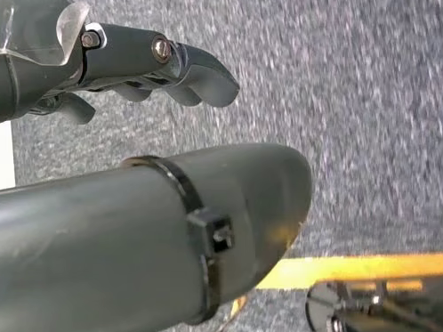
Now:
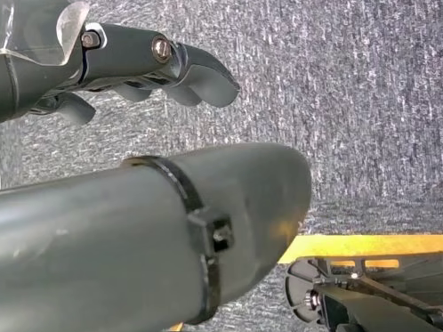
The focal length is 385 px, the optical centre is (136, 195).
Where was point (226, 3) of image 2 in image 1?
[226, 31]
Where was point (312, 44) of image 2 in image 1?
[314, 67]
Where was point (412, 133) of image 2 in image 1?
[423, 149]
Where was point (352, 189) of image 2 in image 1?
[367, 208]
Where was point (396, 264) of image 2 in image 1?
[419, 286]
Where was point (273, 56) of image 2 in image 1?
[276, 80]
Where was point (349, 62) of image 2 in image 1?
[352, 82]
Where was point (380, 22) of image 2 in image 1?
[379, 41]
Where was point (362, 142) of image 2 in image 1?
[373, 161]
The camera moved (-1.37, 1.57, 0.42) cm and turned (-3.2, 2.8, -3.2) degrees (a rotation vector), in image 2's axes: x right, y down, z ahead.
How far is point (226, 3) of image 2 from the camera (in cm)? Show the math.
Same point in image 1: (226, 31)
Lens distortion: small
With the camera's turn undone = (226, 31) rotated by (3.2, -2.8, 3.2) degrees = (218, 12)
Shift in y = 12 - 3 = 9 px, too small to triangulate
Depth by eye: about 68.1 cm
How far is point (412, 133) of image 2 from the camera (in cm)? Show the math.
Same point in image 1: (423, 149)
Lens distortion: too large to triangulate
Depth by eye: about 50.7 cm
